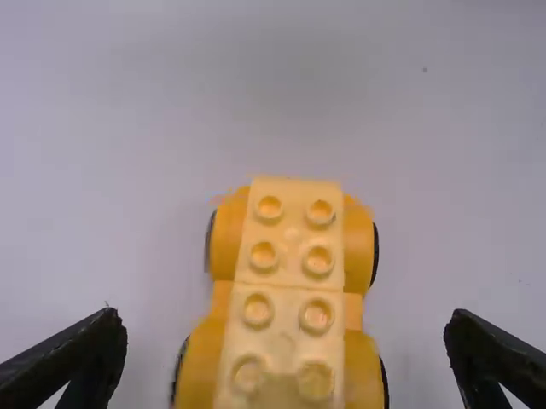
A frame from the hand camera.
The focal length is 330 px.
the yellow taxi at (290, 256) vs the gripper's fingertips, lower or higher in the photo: higher
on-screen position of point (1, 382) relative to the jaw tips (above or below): below
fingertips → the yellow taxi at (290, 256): 2 cm
